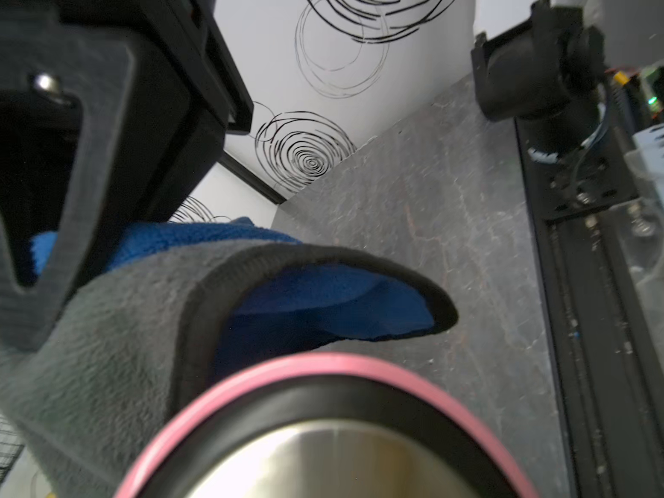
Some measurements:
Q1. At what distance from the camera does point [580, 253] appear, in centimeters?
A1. 28.6 centimeters

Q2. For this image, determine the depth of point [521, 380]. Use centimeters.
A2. 27.1 centimeters

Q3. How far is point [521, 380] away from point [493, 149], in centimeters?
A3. 29.1 centimeters

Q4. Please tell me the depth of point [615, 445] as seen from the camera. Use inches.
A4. 8.4 inches

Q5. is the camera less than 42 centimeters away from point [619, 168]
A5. yes

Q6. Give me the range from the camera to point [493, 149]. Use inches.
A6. 16.4 inches

